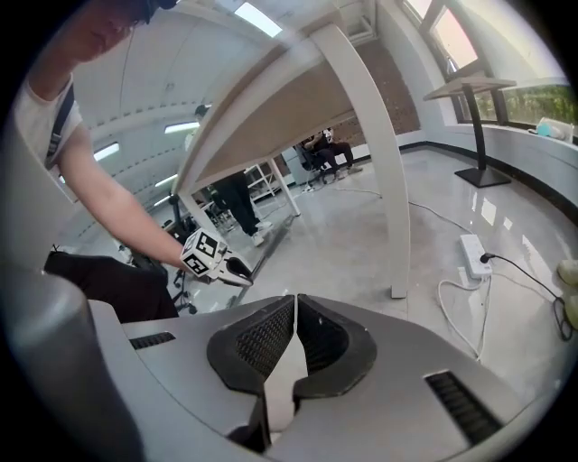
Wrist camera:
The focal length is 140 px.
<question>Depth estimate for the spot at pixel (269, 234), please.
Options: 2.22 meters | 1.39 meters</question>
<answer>1.39 meters</answer>
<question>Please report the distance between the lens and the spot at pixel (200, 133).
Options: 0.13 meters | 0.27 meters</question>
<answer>0.27 meters</answer>
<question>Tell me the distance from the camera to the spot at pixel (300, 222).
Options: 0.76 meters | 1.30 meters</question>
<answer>1.30 meters</answer>
